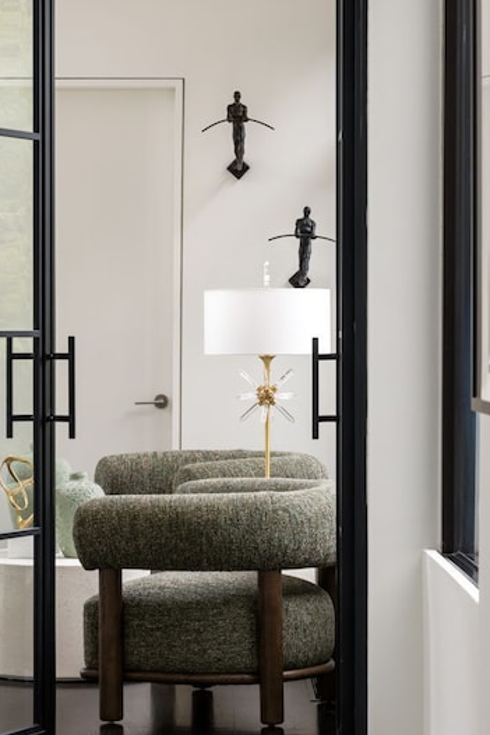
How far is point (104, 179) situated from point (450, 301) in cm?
282

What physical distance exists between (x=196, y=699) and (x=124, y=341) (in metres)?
2.02

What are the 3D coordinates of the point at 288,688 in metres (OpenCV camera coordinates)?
(0.15, 1.15, 5.24)

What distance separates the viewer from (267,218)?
6.46 meters

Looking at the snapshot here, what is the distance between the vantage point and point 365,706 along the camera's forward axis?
410cm

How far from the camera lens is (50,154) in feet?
14.2

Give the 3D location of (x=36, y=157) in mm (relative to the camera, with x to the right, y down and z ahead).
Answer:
(-627, -634, 4314)

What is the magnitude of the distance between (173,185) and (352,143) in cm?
249

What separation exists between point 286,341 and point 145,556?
1142mm

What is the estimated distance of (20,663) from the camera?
4.29 metres

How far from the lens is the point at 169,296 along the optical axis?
655 cm

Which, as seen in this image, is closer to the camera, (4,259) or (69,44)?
(4,259)

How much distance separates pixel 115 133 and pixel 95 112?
129 millimetres

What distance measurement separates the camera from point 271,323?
5.24 metres

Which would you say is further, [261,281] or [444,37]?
[261,281]

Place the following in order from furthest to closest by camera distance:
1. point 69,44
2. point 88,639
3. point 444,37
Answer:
point 69,44 > point 88,639 > point 444,37

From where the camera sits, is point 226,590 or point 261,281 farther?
point 261,281

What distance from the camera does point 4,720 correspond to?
4.25 metres

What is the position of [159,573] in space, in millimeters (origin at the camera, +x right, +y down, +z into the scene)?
(-295, 711, 5016)

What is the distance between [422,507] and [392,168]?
96 centimetres

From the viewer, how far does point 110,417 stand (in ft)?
21.5

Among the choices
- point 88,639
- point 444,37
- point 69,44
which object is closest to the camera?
point 444,37

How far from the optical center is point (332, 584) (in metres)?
4.96
